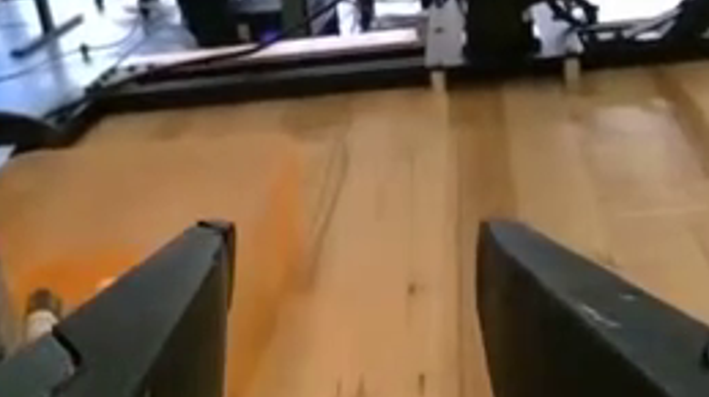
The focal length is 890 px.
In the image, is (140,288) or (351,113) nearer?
(140,288)

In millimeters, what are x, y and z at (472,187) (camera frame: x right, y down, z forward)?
(72, -8, 567)

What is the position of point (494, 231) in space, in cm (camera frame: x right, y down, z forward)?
(1.5, 0.3, 10.2)

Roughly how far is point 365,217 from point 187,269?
1.511 ft

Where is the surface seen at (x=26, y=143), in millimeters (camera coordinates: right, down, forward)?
(-265, -44, 692)

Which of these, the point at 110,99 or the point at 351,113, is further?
the point at 110,99

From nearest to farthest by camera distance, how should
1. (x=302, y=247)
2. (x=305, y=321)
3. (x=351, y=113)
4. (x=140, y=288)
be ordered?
(x=140, y=288)
(x=305, y=321)
(x=302, y=247)
(x=351, y=113)

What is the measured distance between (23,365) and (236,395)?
0.338 m

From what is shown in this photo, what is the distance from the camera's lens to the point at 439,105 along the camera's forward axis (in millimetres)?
706

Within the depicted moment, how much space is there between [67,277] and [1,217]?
55 millimetres

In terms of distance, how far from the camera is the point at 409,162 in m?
0.614

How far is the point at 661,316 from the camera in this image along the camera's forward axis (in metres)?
0.080

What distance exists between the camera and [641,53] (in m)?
0.729

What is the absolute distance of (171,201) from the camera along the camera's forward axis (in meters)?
0.529

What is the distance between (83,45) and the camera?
4.240 m

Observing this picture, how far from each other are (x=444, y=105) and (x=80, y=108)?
320 millimetres

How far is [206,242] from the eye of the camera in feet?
0.322

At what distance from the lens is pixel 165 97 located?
79.1 cm

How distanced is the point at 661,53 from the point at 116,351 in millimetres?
719

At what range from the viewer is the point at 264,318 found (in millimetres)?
432

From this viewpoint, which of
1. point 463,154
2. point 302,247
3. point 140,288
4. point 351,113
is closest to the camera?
point 140,288

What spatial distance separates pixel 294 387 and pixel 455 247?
13.9 cm

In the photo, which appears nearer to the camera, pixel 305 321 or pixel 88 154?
pixel 305 321
